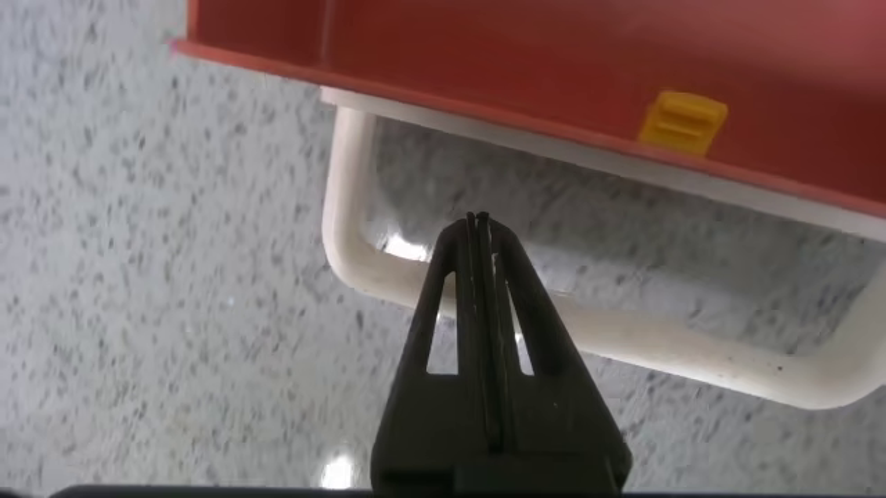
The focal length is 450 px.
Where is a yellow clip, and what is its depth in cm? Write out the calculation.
Position in the image: (681, 121)
Opposite edges: (647, 113), (717, 131)
Size in pixels = sqrt((717 - 647)^2 + (131 - 113)^2) = 72 px
True size: about 1.9 cm
Depth = focal length * true size / size in pixels = 450 * 1.9 / 72 = 11.9 cm
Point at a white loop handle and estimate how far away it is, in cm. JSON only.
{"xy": [352, 209], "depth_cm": 15.2}
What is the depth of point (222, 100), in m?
0.15
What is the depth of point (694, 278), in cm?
15.2
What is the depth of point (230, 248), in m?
0.17
